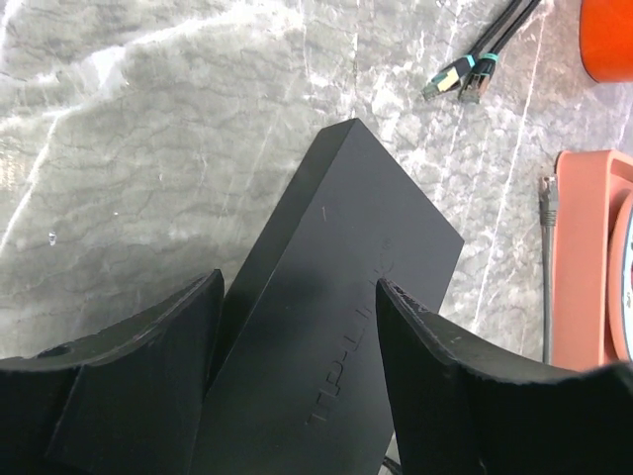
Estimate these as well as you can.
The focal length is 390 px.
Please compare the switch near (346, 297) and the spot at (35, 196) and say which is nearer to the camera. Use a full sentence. Comparing how far the switch near (346, 297) and the spot at (35, 196) are from the camera, the nearer is the spot at (35, 196).
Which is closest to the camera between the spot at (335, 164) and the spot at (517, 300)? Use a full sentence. Of the spot at (335, 164) and the spot at (517, 300), the shallower in depth is the spot at (335, 164).
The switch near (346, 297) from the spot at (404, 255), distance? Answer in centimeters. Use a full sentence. The vector from the switch near (346, 297) to the spot at (404, 255) has a length of 4 cm.
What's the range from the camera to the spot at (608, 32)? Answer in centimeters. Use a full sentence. The z-distance from the camera to the spot at (608, 32) is 36 cm.
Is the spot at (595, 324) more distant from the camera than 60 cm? nope
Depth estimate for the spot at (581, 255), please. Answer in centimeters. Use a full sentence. The depth of the spot at (581, 255) is 33 cm.
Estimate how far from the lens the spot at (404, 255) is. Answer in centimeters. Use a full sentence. Measured from the camera, the spot at (404, 255) is 18 cm away.
